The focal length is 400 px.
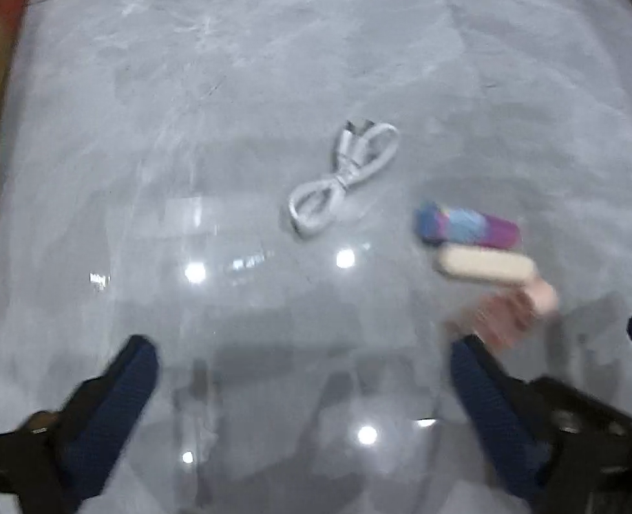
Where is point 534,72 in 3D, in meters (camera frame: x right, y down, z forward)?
(0.167, -0.135, 0.243)

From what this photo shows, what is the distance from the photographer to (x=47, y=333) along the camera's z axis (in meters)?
0.16

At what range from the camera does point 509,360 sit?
19.8 centimetres

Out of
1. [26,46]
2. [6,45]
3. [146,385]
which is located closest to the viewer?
[146,385]

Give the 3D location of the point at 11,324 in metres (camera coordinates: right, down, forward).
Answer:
(-0.154, 0.038, 0.156)

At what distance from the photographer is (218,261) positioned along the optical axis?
182 millimetres

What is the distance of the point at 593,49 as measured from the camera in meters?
0.27

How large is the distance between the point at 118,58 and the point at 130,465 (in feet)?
0.73

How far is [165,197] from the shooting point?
0.18m

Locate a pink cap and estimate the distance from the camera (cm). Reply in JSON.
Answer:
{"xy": [541, 299], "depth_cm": 19.5}

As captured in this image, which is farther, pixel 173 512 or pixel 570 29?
pixel 570 29

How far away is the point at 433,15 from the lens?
0.24 meters

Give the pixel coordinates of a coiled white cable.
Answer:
[342,178]

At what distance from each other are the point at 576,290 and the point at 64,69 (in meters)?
0.35

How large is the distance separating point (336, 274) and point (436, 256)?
0.06m

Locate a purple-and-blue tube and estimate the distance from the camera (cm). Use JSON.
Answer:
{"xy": [467, 225], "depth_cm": 19.8}

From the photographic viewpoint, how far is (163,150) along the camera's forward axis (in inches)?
7.33

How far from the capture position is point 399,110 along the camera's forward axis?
214mm

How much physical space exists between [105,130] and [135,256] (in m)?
0.07

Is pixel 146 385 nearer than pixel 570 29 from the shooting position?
Yes
